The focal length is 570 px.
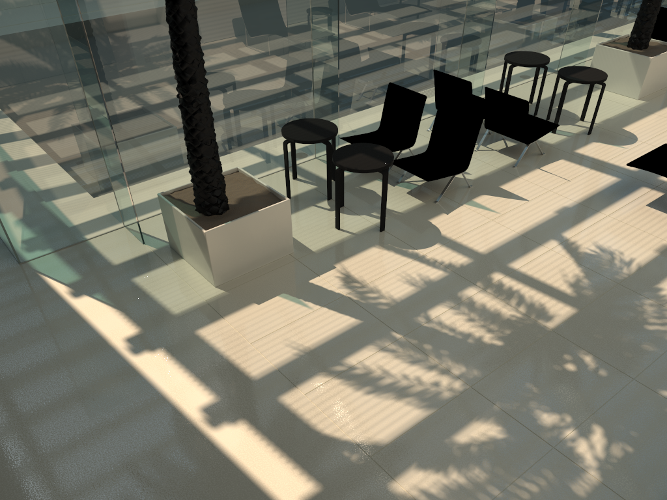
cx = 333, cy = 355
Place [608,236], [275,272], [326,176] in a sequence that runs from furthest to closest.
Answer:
1. [326,176]
2. [608,236]
3. [275,272]

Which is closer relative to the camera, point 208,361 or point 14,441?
point 14,441

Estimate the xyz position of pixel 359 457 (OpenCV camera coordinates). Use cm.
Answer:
(19, 76, 426)

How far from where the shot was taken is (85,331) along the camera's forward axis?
17.5 feet

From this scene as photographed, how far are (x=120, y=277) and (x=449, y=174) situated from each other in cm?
403

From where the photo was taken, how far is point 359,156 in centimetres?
625

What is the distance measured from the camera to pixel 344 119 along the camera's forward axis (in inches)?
312

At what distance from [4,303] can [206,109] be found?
9.16 ft

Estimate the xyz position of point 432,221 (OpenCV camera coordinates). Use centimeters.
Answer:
(117, -160, 673)

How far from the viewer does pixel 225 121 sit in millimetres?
6792

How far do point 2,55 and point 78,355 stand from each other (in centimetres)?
276

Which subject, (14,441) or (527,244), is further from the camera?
(527,244)

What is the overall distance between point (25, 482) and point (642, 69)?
1047cm

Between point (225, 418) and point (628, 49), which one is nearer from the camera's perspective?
point (225, 418)

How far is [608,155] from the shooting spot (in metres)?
7.95

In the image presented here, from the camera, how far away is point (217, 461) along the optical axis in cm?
425

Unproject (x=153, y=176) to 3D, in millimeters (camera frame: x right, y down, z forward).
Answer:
(-2089, -2076, 6587)

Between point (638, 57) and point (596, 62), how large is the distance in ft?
2.38

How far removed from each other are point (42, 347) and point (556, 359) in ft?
15.2

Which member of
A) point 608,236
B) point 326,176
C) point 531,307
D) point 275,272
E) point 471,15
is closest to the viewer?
point 531,307

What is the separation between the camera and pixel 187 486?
13.4 feet

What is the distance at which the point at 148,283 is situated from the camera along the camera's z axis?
5.88 metres

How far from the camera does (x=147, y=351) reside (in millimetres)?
5127
